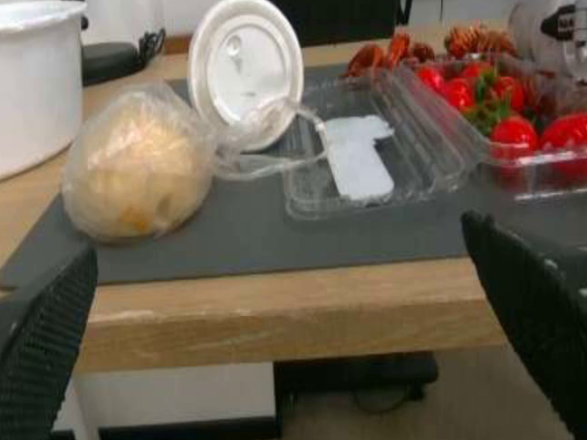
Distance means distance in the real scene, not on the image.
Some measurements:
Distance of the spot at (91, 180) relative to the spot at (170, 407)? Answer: about 925 millimetres
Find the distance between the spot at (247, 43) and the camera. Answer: about 327 millimetres
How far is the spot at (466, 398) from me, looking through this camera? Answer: about 1209 millimetres
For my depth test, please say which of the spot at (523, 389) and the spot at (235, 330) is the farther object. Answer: the spot at (523, 389)
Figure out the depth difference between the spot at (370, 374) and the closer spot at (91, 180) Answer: about 985 millimetres
